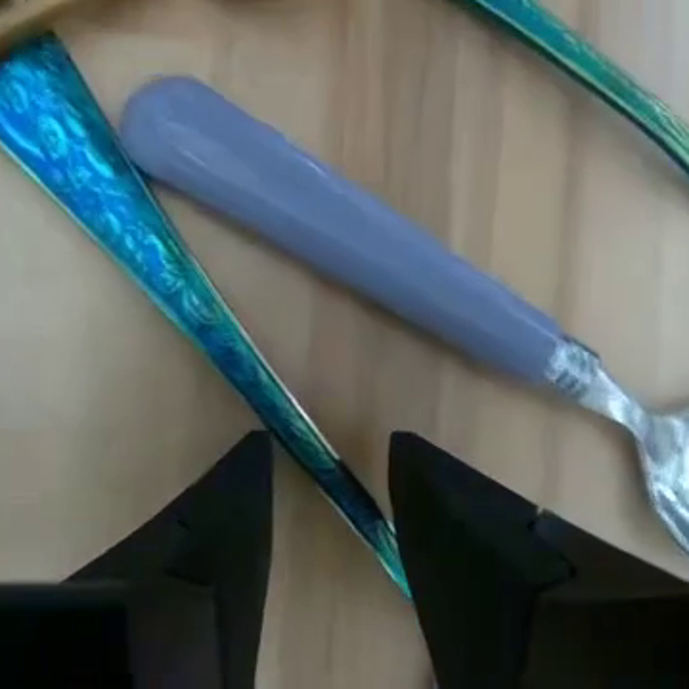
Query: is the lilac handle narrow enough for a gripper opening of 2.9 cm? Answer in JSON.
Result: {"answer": true}
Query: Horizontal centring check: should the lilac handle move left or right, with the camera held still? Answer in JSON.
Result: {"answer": "right"}
